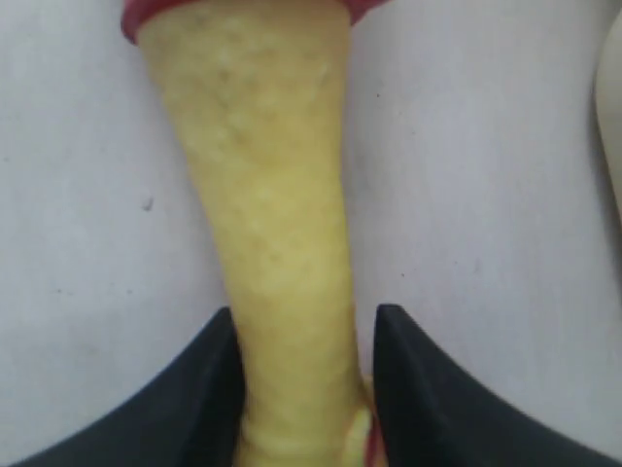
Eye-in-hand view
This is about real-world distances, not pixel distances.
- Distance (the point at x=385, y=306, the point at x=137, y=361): 7 cm
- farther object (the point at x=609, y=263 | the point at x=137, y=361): The point at x=609, y=263
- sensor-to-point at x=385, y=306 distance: 11 cm
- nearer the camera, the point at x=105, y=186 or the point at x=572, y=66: The point at x=105, y=186
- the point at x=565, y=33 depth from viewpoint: 16 cm
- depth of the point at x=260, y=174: 9 cm
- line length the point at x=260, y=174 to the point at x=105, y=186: 7 cm
